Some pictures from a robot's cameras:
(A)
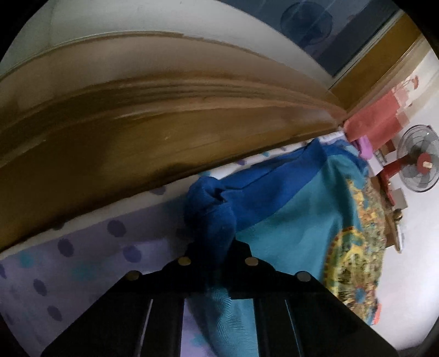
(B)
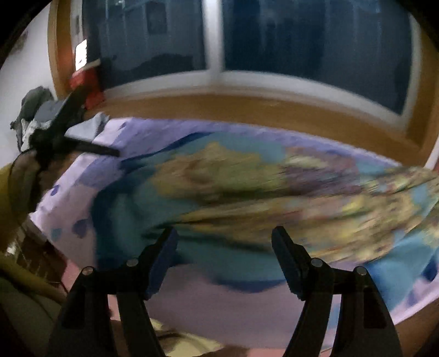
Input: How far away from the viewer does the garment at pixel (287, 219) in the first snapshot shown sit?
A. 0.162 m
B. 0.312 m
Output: A. 0.162 m
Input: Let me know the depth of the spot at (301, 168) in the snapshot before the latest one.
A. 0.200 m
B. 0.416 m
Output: A. 0.200 m
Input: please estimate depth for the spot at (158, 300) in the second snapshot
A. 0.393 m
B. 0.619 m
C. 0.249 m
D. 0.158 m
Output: D. 0.158 m
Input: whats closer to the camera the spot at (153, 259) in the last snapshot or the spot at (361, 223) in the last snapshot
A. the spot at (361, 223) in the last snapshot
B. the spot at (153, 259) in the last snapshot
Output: B. the spot at (153, 259) in the last snapshot
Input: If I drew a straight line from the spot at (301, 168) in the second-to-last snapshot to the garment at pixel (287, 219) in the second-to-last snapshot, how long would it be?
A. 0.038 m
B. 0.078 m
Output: B. 0.078 m
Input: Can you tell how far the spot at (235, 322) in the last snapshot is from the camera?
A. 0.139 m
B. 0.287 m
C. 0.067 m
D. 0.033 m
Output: A. 0.139 m
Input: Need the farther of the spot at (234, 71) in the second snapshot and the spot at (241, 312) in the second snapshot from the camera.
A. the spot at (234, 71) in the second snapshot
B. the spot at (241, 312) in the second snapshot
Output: A. the spot at (234, 71) in the second snapshot
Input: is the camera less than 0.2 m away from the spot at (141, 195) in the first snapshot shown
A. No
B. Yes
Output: B. Yes
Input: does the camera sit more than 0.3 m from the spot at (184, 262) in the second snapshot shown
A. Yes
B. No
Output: B. No
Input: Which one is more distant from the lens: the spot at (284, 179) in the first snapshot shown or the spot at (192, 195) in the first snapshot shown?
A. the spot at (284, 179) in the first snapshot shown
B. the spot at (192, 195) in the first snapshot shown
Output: A. the spot at (284, 179) in the first snapshot shown
